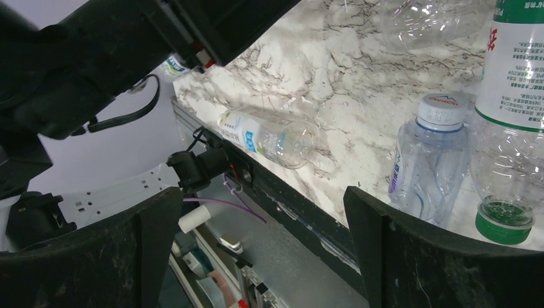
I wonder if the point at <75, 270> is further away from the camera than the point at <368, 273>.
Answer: no
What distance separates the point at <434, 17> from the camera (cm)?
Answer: 21.4 centimetres
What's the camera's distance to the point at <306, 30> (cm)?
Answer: 31.7 centimetres
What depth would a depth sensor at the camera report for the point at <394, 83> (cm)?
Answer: 26.3 centimetres
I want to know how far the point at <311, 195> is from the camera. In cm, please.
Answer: 45.5 centimetres
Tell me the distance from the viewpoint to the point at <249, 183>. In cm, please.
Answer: 61.2 centimetres
